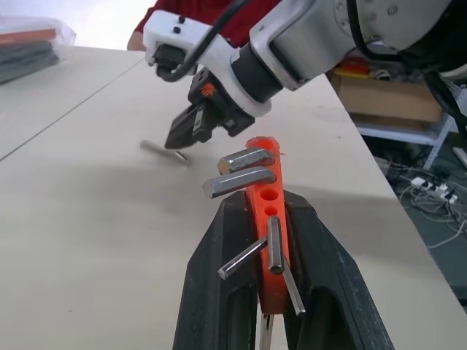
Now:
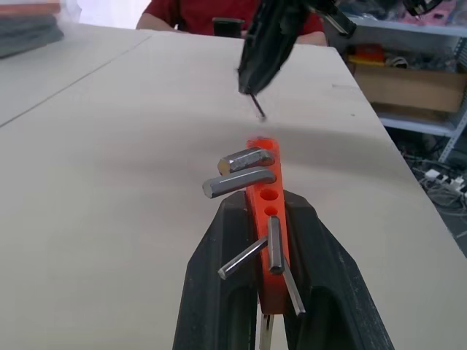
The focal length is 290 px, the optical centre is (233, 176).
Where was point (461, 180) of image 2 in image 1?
[445, 187]
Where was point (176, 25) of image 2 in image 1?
hidden
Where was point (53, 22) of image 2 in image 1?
[49, 47]
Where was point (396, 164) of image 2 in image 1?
[380, 183]
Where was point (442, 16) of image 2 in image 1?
hidden
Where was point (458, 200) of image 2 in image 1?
[443, 206]
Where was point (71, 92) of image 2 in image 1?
[70, 119]
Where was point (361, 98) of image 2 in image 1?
[346, 118]
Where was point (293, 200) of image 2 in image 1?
on the gripper
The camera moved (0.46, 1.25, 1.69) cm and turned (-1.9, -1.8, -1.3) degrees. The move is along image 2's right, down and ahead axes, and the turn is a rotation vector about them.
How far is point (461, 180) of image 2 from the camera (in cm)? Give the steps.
Same point in image 1: (445, 187)
Lens distortion: small
Corrected for the turn = (445, 187) rotated by (1.9, 1.8, 1.3) degrees = (459, 183)
Shift in y = 183 - 180 = 3 px, too small to triangulate
Estimated depth ≈ 131.6 cm
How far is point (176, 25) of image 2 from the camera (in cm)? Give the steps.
Same point in image 1: hidden, so can't triangulate
Estimated depth ≈ 99.7 cm
